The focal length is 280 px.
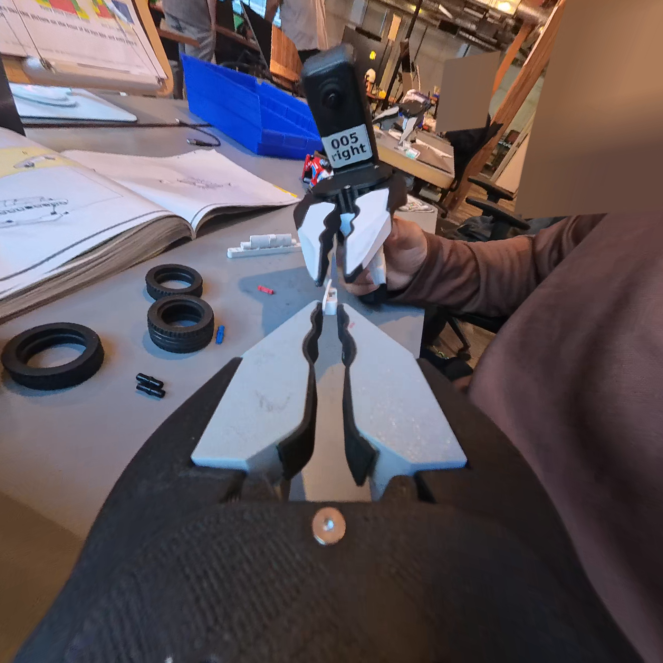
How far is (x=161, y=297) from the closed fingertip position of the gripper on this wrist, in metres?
0.158

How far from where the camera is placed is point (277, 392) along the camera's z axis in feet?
0.269

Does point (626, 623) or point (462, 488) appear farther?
point (626, 623)

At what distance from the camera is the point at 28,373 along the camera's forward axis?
0.149 m

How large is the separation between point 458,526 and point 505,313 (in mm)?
378

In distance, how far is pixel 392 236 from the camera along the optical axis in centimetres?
27.2

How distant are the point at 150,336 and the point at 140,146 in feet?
1.400

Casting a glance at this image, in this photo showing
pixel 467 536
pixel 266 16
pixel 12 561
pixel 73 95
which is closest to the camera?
pixel 467 536

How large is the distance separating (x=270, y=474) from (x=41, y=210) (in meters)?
0.288

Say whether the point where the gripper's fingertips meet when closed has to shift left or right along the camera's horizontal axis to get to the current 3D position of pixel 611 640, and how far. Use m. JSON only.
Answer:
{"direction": "right", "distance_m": 0.042}

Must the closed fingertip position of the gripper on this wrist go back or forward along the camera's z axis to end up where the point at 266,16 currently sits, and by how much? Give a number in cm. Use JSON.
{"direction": "forward", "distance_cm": 185.0}

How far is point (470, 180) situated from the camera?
1.378m

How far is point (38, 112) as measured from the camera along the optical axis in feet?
1.344

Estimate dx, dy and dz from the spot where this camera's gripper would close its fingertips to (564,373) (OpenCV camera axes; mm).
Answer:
(173, 46, 54)

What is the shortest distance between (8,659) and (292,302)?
0.250 metres

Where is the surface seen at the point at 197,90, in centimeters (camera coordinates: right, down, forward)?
(-31.2, -56.0, 64.6)

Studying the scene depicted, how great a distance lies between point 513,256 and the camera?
1.101ft

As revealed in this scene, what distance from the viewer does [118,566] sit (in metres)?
0.048

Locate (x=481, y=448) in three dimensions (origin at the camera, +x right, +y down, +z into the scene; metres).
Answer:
(0.036, 0.028, 0.067)

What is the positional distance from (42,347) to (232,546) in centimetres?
20.8

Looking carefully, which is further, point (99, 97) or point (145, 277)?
point (99, 97)

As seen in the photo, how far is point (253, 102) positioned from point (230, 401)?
0.685 m

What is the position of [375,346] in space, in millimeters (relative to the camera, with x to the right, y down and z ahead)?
(16, 5, 101)

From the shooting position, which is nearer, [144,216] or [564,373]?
[564,373]

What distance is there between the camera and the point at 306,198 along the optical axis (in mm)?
258

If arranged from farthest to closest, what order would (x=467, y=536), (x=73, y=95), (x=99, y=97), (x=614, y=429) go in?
1. (x=99, y=97)
2. (x=73, y=95)
3. (x=614, y=429)
4. (x=467, y=536)

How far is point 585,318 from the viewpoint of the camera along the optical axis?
0.685ft
